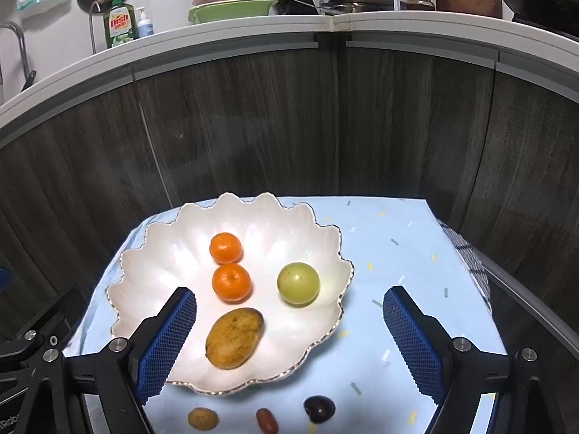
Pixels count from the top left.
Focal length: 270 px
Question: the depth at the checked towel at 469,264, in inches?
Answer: around 12.6in

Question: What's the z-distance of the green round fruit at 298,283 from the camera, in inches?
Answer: around 11.0in

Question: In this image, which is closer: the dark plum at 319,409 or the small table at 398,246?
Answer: the dark plum

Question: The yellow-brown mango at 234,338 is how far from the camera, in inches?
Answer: around 9.3in

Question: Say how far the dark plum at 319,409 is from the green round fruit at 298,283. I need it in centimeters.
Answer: around 13.5cm

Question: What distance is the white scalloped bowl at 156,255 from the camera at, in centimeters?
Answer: around 33.6cm

